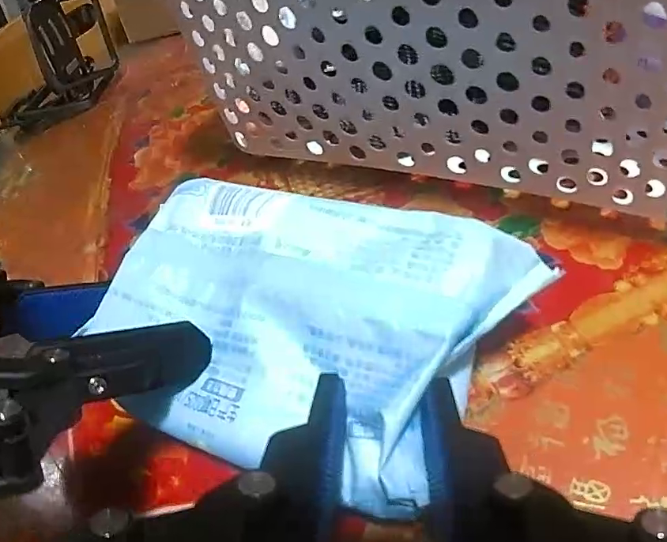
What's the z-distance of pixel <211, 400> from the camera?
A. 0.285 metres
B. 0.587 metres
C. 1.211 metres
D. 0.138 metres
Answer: D
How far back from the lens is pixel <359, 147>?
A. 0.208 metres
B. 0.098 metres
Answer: A
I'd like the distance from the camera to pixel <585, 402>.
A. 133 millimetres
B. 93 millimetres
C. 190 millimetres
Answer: A
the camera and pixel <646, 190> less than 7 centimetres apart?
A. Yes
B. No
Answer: B
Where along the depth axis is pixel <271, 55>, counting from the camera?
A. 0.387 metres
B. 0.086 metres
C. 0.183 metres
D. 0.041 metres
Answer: C
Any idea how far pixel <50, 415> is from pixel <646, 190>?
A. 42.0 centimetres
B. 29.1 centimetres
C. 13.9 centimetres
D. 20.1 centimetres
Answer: D
